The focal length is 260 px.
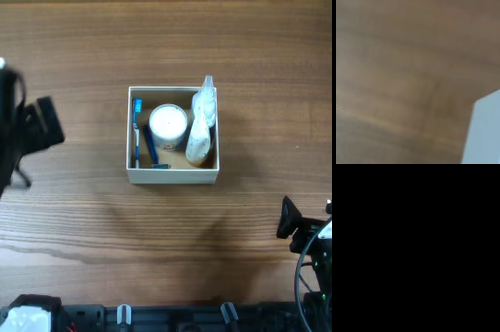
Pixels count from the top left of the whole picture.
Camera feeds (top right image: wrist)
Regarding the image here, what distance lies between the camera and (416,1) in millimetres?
462

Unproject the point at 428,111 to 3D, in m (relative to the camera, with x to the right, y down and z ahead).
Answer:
(0.015, 0.046, 0.405)

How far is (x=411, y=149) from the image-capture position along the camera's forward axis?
0.380 m

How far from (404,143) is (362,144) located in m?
0.063

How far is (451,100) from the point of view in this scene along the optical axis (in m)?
0.420

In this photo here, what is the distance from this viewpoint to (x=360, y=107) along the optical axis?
0.380 m

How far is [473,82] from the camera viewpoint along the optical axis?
0.439 m

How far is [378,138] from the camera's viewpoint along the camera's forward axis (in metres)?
0.373

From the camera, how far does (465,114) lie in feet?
1.375

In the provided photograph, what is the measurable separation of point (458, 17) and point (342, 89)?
0.766 ft

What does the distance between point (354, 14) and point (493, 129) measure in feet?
0.906

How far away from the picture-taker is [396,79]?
0.409m

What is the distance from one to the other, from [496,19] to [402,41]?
0.557ft

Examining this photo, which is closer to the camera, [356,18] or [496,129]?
[496,129]

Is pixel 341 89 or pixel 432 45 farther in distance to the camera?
pixel 432 45

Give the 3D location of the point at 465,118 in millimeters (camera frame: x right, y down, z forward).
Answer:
(70, 58, 417)

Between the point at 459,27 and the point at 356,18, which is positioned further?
the point at 459,27

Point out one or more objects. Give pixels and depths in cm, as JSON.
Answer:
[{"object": "box wall", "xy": [490, 160], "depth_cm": 32.0}]
